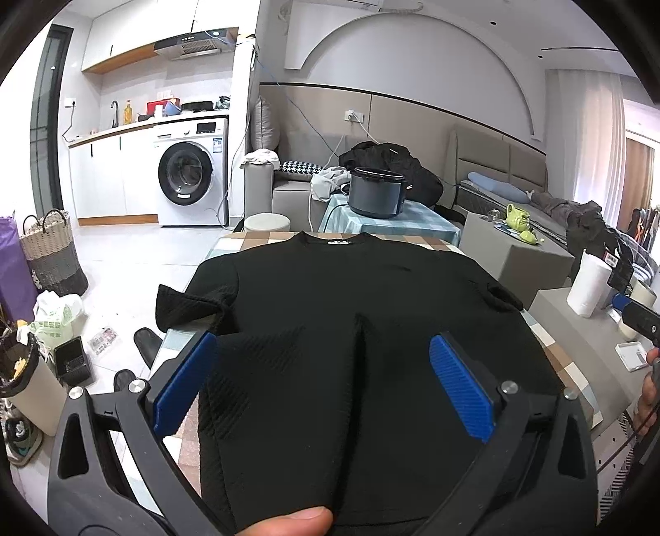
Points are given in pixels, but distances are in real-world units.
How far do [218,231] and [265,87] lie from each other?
187.3 cm

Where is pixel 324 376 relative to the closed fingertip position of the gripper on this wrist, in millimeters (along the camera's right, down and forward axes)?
(3, 120, 198)

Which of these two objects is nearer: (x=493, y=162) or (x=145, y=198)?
(x=145, y=198)

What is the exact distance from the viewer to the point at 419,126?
114.82 inches

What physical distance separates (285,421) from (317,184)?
1832mm

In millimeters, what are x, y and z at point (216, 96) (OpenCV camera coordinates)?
(-1253, -1992, 2373)

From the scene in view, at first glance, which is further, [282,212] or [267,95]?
[267,95]

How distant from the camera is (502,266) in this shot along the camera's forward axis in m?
0.809

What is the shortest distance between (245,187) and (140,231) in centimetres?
139.8

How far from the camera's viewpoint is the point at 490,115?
9.276ft

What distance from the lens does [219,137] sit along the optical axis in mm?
2016

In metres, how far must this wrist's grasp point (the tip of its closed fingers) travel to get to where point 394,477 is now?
0.248

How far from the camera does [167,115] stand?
2009 mm

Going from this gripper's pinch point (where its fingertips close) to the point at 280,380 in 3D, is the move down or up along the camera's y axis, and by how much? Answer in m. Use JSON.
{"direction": "down", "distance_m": 0.121}

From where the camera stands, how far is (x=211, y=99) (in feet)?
7.776

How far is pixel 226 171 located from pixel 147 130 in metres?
1.133

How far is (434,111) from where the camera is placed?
2.810m

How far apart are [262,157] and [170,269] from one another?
1139mm

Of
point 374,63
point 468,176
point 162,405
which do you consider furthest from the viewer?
point 468,176

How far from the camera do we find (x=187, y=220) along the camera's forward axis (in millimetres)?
2363

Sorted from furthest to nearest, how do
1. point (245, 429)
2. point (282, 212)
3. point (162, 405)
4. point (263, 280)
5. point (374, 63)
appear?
point (374, 63) → point (282, 212) → point (263, 280) → point (245, 429) → point (162, 405)

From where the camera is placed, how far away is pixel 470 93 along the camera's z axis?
2.675m

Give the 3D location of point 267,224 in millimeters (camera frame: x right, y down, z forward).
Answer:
(-397, -290, 1831)

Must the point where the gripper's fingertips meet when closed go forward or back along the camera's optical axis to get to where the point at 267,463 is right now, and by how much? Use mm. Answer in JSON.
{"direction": "forward", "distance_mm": 74}

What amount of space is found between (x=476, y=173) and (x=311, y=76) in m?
2.562

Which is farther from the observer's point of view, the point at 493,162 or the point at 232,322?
the point at 493,162

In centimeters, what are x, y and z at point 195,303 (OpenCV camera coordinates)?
(-23.0, 7.1, 42.1)
